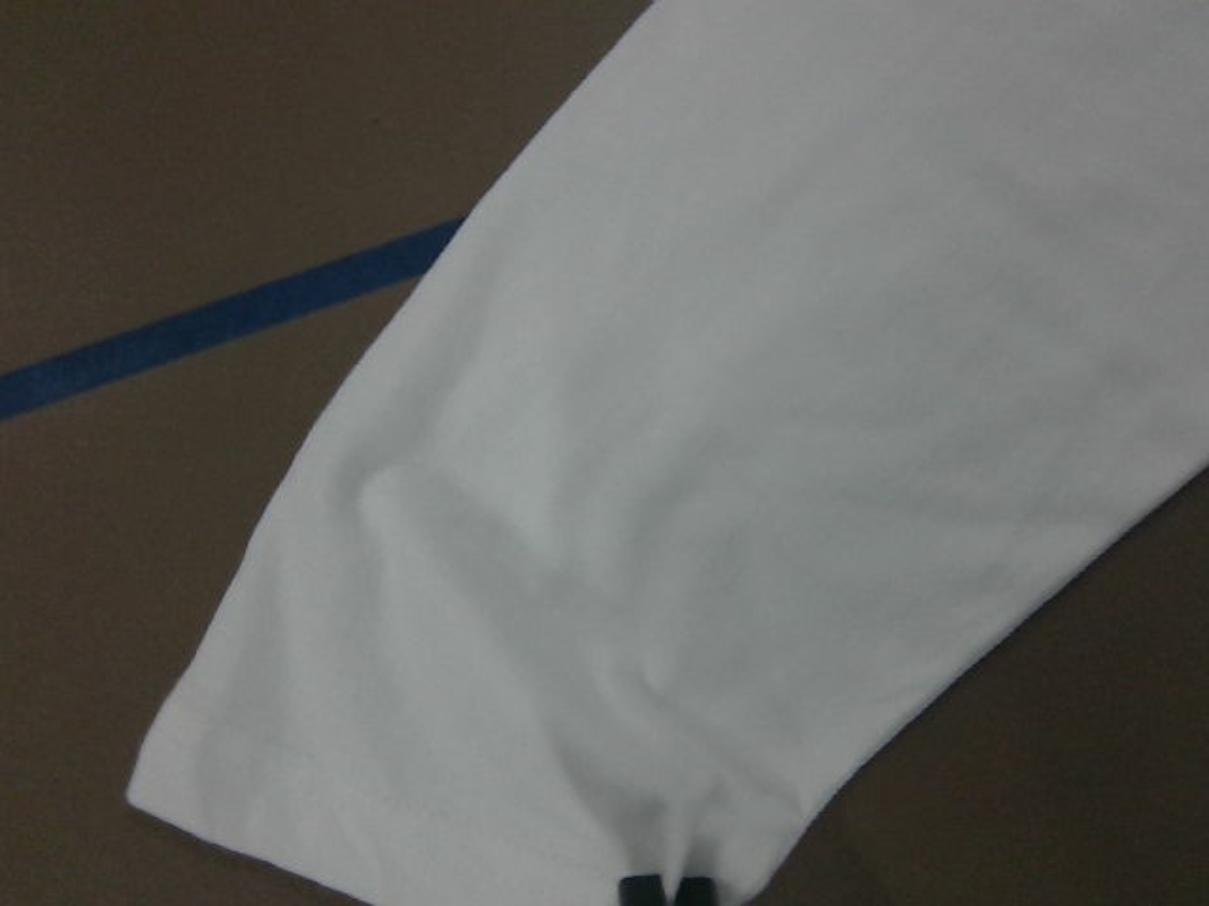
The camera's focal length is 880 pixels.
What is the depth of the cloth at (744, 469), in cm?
18.9
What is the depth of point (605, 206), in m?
0.199
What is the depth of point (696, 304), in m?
0.195
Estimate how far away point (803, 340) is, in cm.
19.4
